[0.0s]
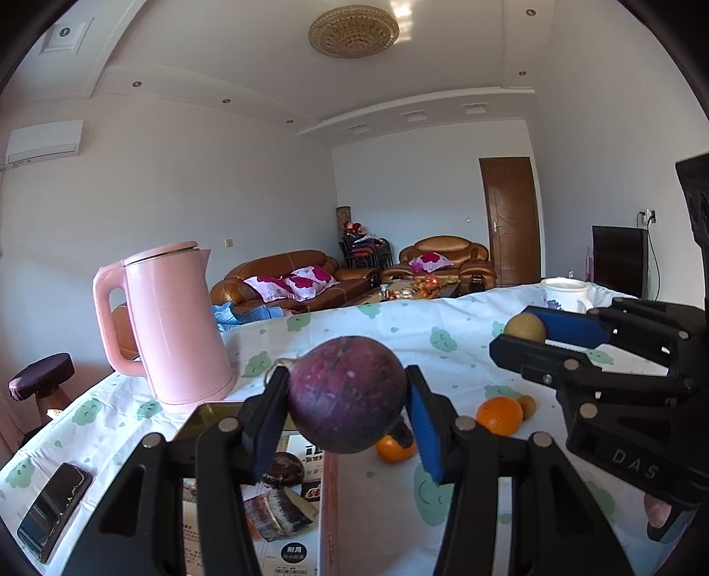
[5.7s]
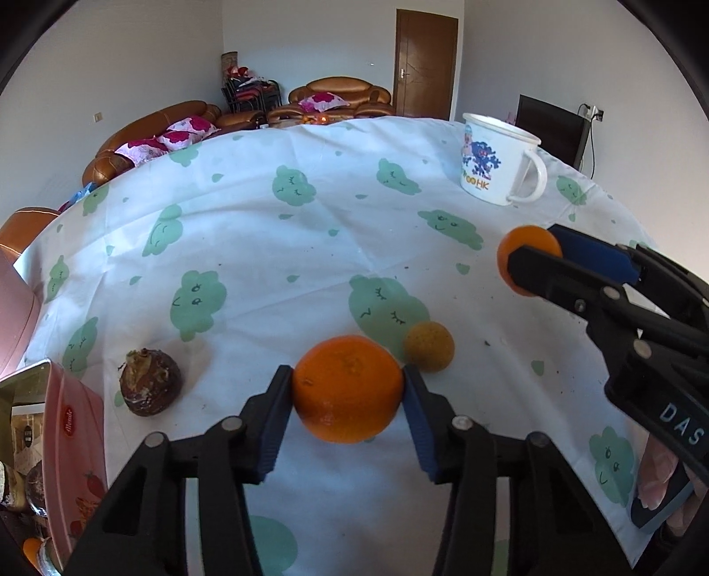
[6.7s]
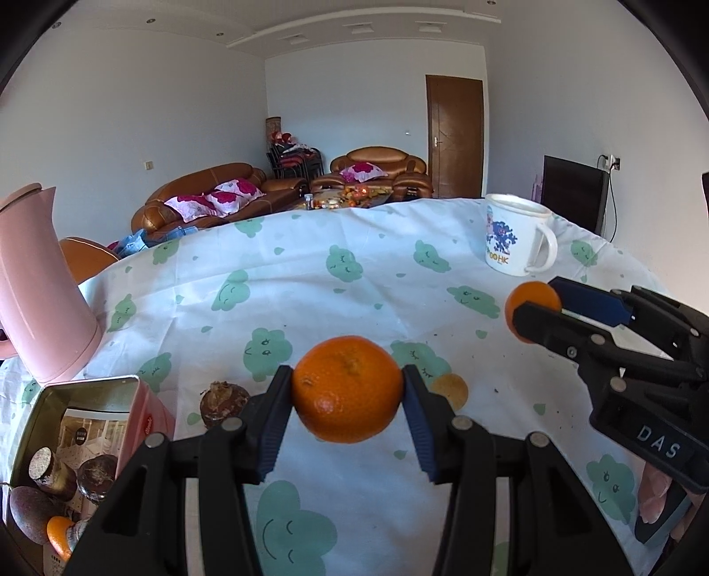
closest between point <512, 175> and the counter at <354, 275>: the counter at <354, 275>
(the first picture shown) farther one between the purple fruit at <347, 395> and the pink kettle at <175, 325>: the pink kettle
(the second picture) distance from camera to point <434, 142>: 1.0 ft
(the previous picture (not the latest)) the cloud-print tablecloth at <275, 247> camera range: 0.7 ft
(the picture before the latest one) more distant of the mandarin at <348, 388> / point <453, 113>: point <453, 113>
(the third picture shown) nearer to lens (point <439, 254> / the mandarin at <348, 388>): the mandarin at <348, 388>
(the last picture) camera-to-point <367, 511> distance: 0.4 ft
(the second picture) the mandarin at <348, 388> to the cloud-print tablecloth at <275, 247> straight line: 0.5 ft
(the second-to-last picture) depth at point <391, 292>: 0.6 ft
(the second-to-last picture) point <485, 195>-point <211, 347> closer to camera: point <211, 347>
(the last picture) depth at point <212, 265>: 1.1 ft
